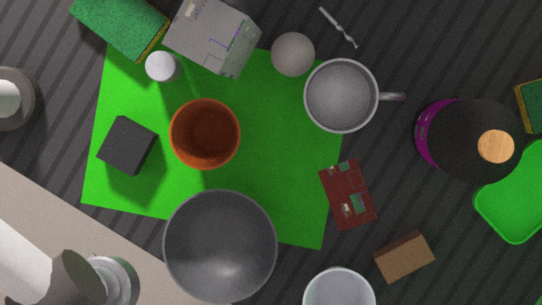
Query: Tell me the distance from the viewpoint to the block at [127, 145].
Options: 103 cm | 57 cm | 32 cm
Result: 103 cm
Query: Can you tell how far the cylinder at [163, 66] is from the camera?
Options: 100 cm | 263 cm | 162 cm | 62 cm
Result: 100 cm
Query: Taking depth into account, what's the distance between the block at [127, 145] and the surface at [413, 272]?
Options: 41 cm | 81 cm | 158 cm
Result: 41 cm
Query: What distance separates the mug at [343, 95] from the camera?
Options: 104 cm | 32 cm | 70 cm | 47 cm
Result: 104 cm
Query: How far is it from the mug at [343, 95] over to the cylinder at [163, 66]?
Options: 50 cm | 11 cm | 24 cm
Result: 24 cm
Query: I want to know how far the bottle at [469, 139] is from the camera.
Options: 76 cm | 36 cm
Result: 76 cm
Query: How far is it from the surface at [206, 117] over to the bottle at [469, 139]?
Options: 26 cm | 40 cm | 62 cm
Result: 40 cm
Query: Does the surface at [322, 45] fall at a range of less than 70 cm from the camera?
Options: No | Yes
Result: No
